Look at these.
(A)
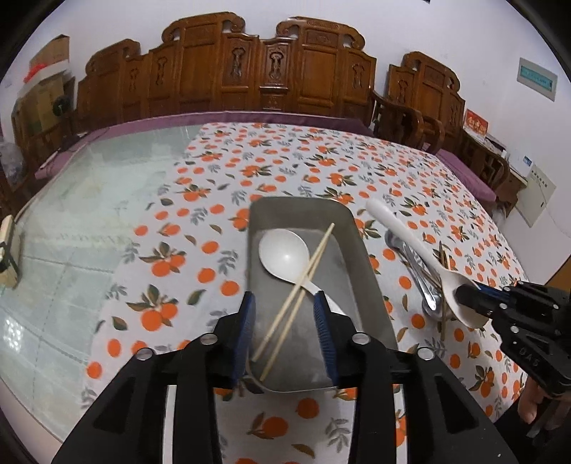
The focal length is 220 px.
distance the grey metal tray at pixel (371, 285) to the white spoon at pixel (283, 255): 0.10 metres
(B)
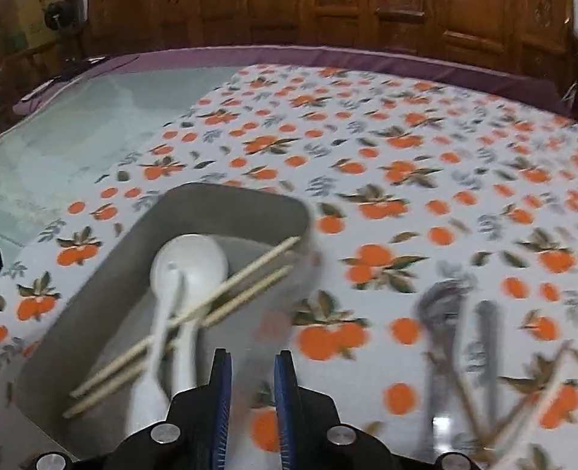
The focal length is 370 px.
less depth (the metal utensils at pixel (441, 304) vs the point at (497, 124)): The metal utensils at pixel (441, 304)
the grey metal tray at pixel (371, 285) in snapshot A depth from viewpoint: 0.21 metres
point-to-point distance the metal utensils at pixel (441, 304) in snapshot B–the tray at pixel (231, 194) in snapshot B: 0.18 metres
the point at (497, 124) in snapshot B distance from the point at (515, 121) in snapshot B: 0.04 metres
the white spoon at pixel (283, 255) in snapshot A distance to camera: 0.24 metres
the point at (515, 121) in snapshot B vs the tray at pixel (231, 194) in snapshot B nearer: The tray at pixel (231, 194) in snapshot B
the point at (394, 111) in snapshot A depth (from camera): 0.81 metres
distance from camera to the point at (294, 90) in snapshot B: 0.57 metres
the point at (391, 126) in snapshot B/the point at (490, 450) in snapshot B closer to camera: The point at (490, 450) in snapshot B
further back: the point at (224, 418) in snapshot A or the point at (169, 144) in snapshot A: The point at (169, 144) in snapshot A
